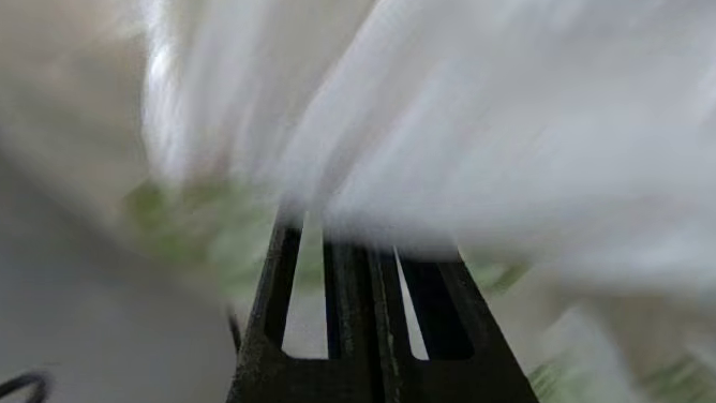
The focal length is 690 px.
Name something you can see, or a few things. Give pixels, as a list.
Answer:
- bag [564, 50]

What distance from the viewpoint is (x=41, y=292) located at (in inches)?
32.68

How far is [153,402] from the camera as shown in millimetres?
978

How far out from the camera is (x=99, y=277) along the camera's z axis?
87.0 centimetres

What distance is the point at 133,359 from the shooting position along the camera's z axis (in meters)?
0.94

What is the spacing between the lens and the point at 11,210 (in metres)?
0.78

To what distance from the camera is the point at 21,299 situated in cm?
81.8
